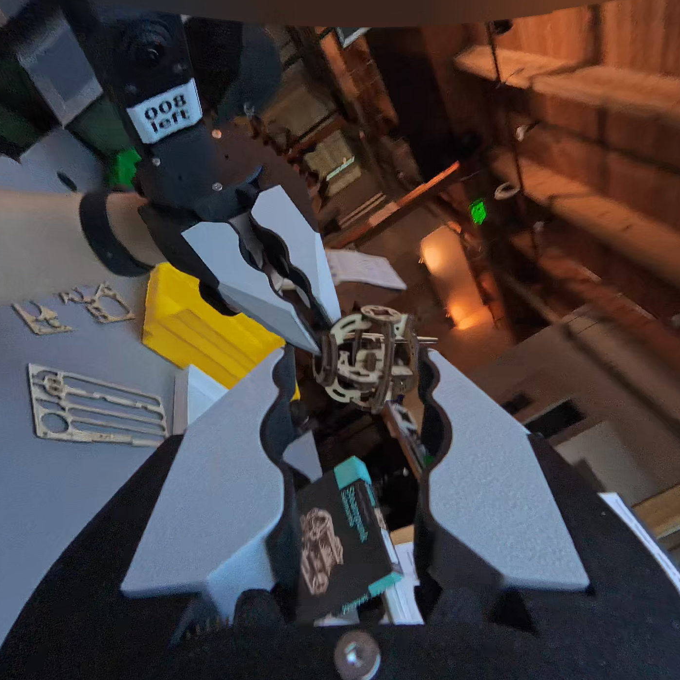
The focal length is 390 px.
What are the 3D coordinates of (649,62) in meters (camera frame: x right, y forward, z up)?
(2.147, 2.815, 1.887)

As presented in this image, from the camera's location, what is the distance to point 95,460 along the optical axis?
1.397 feet

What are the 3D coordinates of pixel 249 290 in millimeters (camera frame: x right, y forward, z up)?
(-46, 213, 24)

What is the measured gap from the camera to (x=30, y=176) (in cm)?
66.3

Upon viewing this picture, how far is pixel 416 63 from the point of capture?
4.792m

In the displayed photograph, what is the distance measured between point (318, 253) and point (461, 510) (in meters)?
0.177

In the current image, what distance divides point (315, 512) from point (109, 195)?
1.589 ft

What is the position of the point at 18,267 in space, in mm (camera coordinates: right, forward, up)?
(-233, 311, 50)

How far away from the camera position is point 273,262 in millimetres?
261

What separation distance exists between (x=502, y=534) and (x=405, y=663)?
29 mm

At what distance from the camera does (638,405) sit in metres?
4.273

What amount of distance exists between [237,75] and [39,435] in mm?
943

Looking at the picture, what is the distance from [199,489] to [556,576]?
66mm

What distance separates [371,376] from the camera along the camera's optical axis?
0.638ft

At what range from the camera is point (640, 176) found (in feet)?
11.070

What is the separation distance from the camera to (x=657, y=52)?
2.722 meters

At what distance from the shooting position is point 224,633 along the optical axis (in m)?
0.049

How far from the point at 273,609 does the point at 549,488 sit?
0.056m
